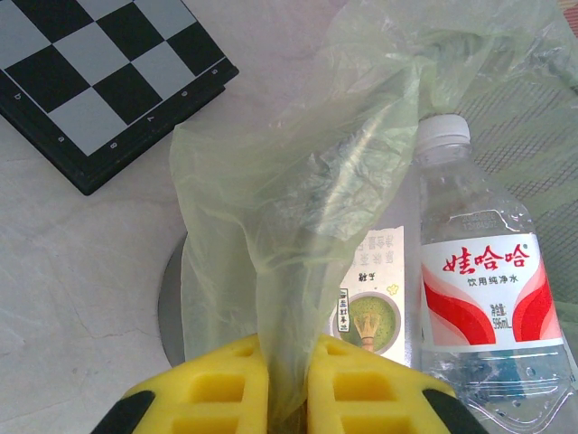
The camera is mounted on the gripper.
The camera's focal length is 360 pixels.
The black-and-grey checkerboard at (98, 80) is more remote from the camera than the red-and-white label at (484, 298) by 13.9 cm.
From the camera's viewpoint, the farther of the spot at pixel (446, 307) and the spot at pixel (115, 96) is the spot at pixel (115, 96).
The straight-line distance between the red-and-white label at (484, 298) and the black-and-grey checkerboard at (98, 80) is 30.9 cm.
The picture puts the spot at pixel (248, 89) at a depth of 39.8 cm.
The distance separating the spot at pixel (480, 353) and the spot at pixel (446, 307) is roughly 2.2 cm.
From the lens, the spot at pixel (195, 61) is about 32.8 cm away.
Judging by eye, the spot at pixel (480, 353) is 14.5 cm from the camera.
